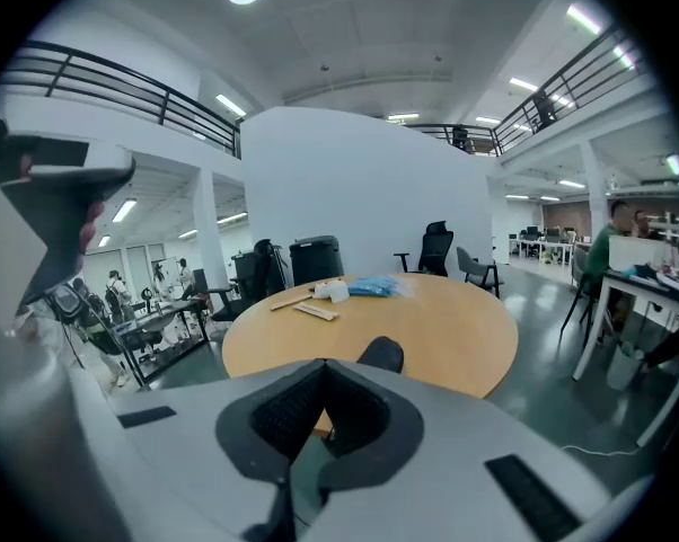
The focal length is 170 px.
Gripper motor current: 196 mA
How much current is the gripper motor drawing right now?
The gripper motor is drawing 196 mA.
I want to know how far the spot at (366, 245) is from the table @ (432, 323). [m] Use a full sentence.
The real-world distance between the spot at (366, 245) and the table @ (432, 323) is approximately 2.03m.
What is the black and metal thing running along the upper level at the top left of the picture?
It is a railing along the edge of the upper floor.
Measure the spot at (472, 251) to the spot at (359, 172), straight line. [m] Use a full sentence.
The vector from the spot at (472, 251) to the spot at (359, 172) has a length of 2.03m.
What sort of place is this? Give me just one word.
Office
Is the separation between the table @ (432, 323) and the camera under 0.7m? True or false?
True
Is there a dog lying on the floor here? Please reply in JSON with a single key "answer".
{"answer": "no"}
Are the camera and the spot at (334, 129) separated by more than 1m? True or false?
True
